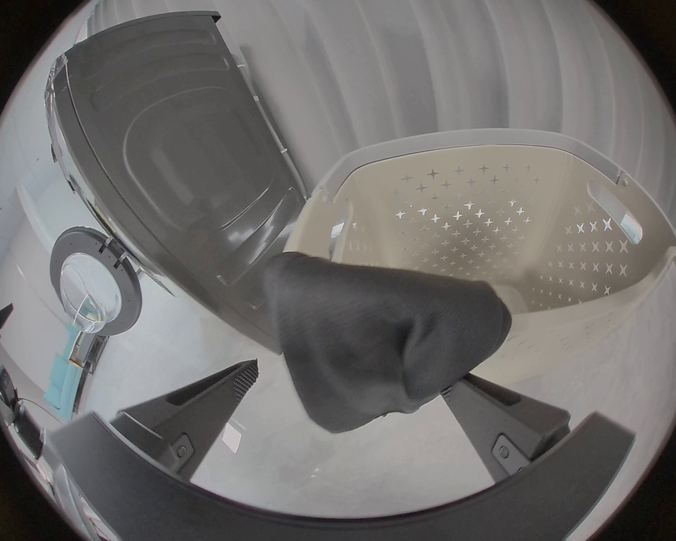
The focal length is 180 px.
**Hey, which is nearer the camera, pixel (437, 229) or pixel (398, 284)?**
pixel (398, 284)

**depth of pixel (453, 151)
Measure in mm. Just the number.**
201

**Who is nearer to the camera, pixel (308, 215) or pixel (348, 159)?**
pixel (308, 215)

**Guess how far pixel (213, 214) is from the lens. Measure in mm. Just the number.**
275

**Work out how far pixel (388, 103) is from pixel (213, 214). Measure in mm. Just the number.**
551

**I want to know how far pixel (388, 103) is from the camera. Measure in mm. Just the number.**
409

